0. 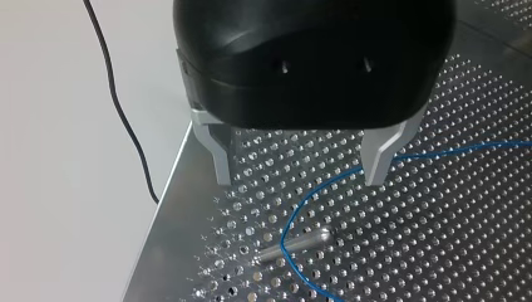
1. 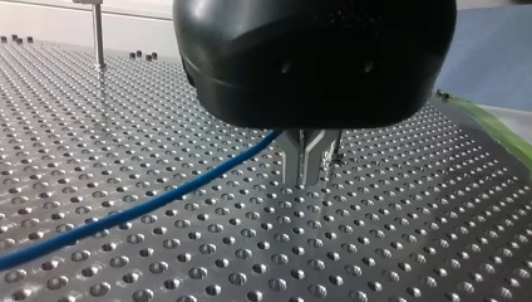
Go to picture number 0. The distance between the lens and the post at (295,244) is 28 cm.
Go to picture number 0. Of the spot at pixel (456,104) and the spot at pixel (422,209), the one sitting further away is the spot at pixel (456,104).
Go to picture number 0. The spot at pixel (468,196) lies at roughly 49 cm from the camera.
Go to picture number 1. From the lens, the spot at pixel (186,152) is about 32 cm away.
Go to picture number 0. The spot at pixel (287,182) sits 42 cm from the camera.
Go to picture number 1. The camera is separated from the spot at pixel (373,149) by 39 cm.
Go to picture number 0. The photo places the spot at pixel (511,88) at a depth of 58 cm.
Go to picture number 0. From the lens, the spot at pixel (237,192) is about 40 cm away.
